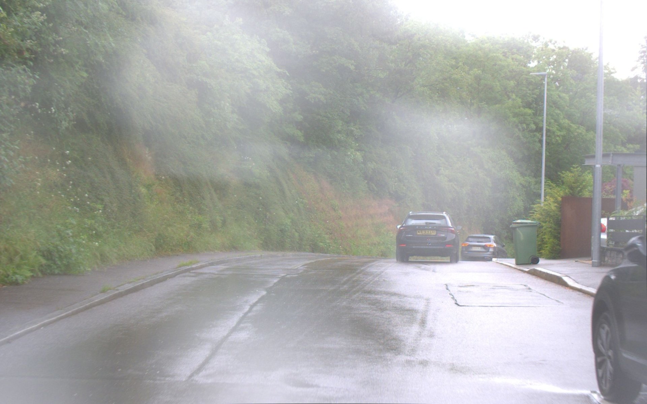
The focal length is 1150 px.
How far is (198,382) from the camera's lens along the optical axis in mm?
8892

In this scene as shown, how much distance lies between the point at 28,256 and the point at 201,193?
1774 centimetres

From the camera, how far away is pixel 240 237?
3835 centimetres

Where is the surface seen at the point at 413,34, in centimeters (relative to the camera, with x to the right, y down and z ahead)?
(569, -1003, 7131)

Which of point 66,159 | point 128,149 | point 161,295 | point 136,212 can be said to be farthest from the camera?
point 128,149

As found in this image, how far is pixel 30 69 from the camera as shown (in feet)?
58.4

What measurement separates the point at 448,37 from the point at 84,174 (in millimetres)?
52790

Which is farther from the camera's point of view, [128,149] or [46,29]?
[128,149]

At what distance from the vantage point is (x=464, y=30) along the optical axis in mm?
75406

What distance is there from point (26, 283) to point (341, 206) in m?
44.3

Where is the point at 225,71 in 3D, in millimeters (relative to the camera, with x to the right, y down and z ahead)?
(-3393, -4480, 41040)

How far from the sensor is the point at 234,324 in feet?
44.9

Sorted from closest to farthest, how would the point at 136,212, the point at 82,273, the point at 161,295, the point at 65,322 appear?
the point at 65,322
the point at 161,295
the point at 82,273
the point at 136,212

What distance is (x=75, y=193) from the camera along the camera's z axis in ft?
76.1

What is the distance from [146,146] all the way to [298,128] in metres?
24.1

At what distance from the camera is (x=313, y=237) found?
5066 cm

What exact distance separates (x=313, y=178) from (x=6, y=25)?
4133 centimetres

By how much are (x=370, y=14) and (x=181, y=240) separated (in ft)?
101

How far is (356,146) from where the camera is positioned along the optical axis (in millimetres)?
63281

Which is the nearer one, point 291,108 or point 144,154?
point 144,154

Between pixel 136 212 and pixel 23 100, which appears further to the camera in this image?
pixel 136 212

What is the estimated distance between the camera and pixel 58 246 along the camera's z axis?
1862 centimetres

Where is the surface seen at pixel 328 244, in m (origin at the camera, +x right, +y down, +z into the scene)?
(0.31, 2.12, 53.11)
